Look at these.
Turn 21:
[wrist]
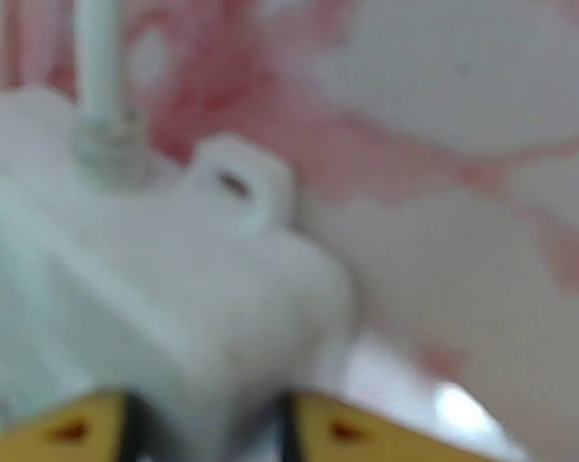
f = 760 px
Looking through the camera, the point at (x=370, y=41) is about 0.088 m away.
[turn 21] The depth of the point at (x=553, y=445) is 0.093 m.
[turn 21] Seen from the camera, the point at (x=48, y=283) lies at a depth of 0.100 m.
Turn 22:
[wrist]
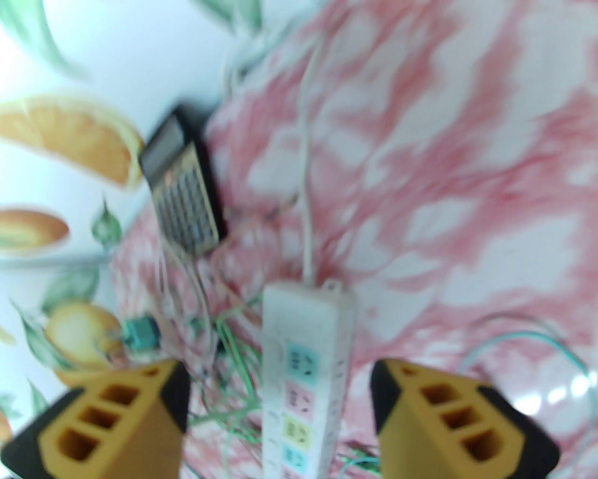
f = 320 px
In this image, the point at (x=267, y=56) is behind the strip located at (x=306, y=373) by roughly 0.061 m.
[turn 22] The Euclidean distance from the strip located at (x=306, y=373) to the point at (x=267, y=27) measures 0.347 m.
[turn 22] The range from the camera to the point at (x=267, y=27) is 0.291 m.
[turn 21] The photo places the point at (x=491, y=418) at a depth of 0.098 m.
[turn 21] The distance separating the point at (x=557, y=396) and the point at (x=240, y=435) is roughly 0.040 m.
